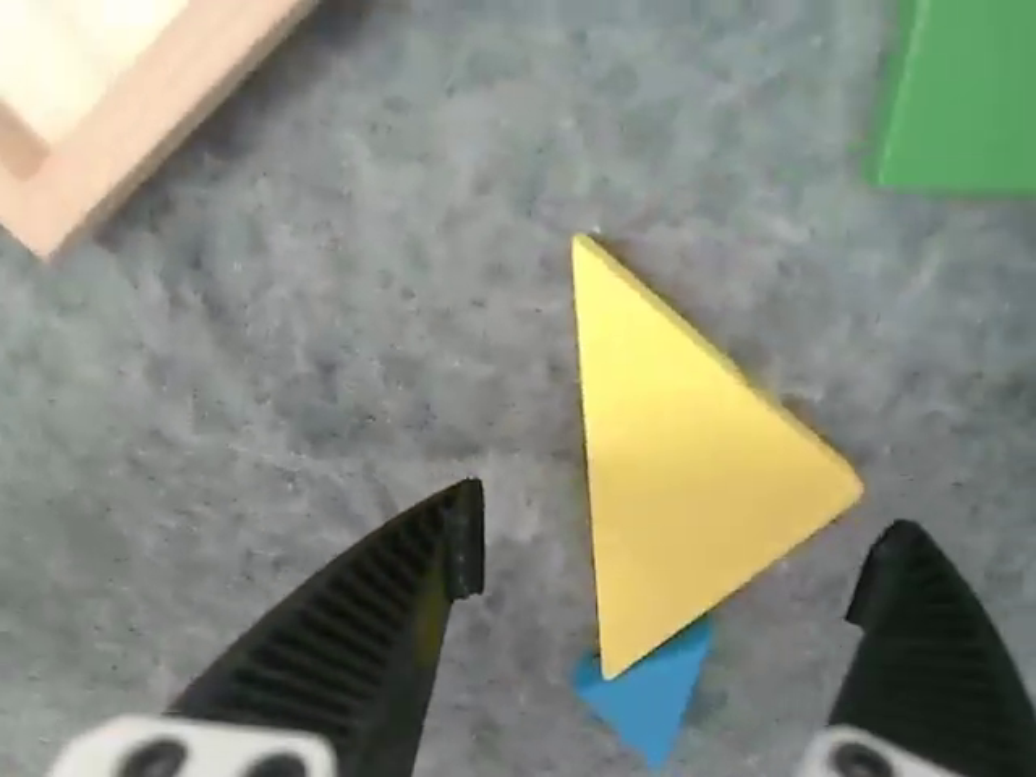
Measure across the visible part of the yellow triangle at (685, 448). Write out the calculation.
Actual size ≈ 4.5 cm
Opposite edges: (586, 456), (822, 438)
Size in the image = sqrt((822 - 586)^2 + (456 - 438)^2) = 237 px
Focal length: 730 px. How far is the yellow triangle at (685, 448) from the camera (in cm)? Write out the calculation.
Depth = focal length * actual size / size in the image = 730 * 4.5 / 237 = 13.9 cm
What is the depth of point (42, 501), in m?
0.167
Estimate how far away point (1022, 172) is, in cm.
11.3
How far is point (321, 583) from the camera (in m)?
0.098
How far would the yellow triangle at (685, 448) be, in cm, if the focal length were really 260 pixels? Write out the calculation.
Depth = focal length * actual size / size in the image = 260 * 4.5 / 237 = 4.9 cm
